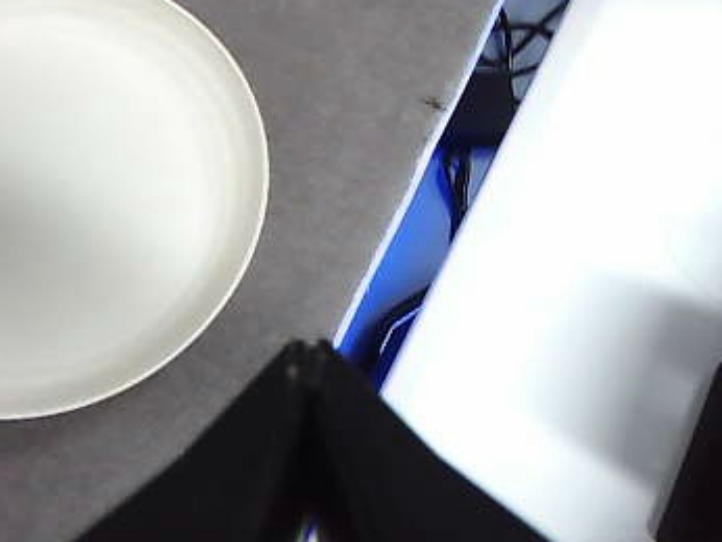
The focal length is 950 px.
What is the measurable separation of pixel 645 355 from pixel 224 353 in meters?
0.180

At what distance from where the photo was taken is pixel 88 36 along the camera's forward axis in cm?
41.6

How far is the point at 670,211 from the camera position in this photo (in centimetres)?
43.8

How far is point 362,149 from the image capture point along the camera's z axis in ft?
1.410

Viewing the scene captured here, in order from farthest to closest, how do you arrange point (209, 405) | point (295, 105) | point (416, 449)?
point (295, 105) → point (209, 405) → point (416, 449)

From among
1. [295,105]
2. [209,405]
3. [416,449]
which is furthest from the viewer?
[295,105]

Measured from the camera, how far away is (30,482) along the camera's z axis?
38.3cm

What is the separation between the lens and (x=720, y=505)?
0.387 metres

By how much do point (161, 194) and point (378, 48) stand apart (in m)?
0.124

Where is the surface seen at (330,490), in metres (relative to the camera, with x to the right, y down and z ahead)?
(-0.003, 0.024, 0.105)

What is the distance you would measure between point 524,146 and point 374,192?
0.244 feet

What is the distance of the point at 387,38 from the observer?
0.443 metres

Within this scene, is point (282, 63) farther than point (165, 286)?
Yes

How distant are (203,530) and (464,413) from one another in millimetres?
331

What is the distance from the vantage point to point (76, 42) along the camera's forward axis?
16.38 inches

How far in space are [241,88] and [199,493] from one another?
1.092ft

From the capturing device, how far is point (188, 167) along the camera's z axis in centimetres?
41.1

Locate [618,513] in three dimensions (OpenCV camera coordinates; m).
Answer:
(0.104, 0.098, 0.404)

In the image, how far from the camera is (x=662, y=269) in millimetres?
430

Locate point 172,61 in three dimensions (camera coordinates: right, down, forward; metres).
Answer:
(-0.085, -0.094, 0.415)

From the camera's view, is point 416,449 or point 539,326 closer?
point 416,449

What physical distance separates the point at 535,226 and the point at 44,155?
8.67 inches

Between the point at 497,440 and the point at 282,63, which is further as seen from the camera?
the point at 282,63
